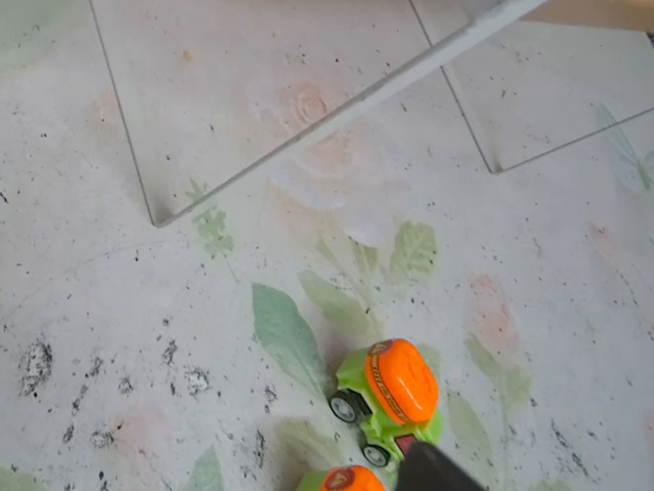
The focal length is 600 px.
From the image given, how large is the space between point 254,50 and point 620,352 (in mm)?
320

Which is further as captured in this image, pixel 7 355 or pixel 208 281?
pixel 208 281

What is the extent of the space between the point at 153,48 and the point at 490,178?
0.269 metres

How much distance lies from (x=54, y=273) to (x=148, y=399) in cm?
5.8

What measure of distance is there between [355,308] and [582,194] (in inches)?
11.55

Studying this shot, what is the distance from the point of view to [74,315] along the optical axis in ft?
0.717

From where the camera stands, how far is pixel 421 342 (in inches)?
14.33

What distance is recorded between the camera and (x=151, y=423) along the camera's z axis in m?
0.232

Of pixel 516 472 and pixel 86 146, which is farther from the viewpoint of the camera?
pixel 516 472

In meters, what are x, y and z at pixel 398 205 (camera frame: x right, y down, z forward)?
(0.038, -0.024, 0.390)

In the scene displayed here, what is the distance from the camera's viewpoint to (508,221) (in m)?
0.470

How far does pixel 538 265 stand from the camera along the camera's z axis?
1.563 feet

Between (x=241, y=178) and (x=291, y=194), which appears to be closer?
(x=241, y=178)

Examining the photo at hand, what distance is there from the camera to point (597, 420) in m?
0.458

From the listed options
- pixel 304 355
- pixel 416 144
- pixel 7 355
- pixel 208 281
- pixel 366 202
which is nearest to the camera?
pixel 7 355

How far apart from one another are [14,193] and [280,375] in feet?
0.458

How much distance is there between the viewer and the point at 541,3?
15.8 cm

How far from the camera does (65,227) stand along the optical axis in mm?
224

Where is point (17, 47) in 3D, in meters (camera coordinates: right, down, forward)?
(-0.129, -0.079, 0.228)

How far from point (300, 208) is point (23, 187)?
15.2 centimetres

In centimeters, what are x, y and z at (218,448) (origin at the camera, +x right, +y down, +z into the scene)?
(-4.4, 7.5, 25.2)

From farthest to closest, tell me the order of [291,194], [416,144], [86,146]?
[416,144], [291,194], [86,146]

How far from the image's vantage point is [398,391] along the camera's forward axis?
0.283 meters
